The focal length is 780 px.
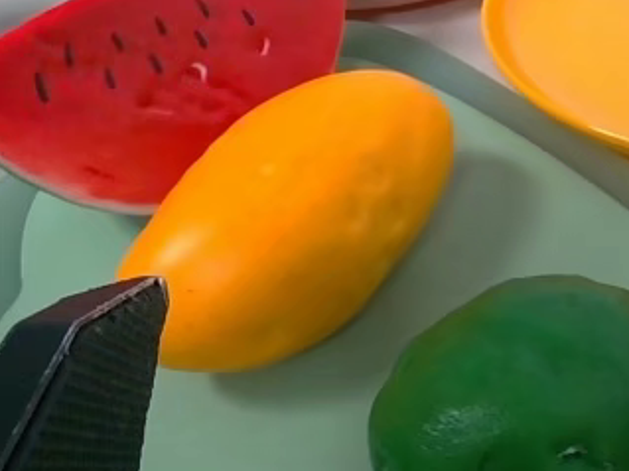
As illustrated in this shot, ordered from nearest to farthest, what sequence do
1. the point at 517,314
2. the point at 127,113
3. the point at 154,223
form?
1. the point at 517,314
2. the point at 154,223
3. the point at 127,113

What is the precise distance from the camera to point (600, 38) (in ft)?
0.95

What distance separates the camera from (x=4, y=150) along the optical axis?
219mm

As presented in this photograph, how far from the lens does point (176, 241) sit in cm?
18.1

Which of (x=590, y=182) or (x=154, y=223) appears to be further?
(x=590, y=182)

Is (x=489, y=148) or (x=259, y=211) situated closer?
(x=259, y=211)

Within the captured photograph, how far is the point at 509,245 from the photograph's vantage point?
23.2 cm

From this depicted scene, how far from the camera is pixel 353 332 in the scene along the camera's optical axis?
0.22 metres

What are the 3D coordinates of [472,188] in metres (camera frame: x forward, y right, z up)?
(0.253, 0.052, 0.015)

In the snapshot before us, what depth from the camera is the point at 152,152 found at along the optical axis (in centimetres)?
24.3

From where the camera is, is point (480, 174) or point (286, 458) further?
point (480, 174)

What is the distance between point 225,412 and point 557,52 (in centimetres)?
17.8

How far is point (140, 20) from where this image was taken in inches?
9.28

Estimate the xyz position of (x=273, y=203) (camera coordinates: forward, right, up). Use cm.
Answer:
(18.1, -0.9, 0.7)

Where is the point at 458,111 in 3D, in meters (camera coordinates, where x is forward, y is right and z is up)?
(0.282, 0.053, 0.045)

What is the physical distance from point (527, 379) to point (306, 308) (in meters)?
0.06

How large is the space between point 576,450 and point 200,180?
10.8 cm

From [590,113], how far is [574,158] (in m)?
0.02

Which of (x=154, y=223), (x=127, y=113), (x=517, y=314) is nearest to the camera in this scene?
(x=517, y=314)

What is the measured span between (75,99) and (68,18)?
2.3cm

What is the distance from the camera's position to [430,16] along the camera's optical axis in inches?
13.19

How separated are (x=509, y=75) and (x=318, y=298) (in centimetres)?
12.6

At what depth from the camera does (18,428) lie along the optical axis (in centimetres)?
6.3
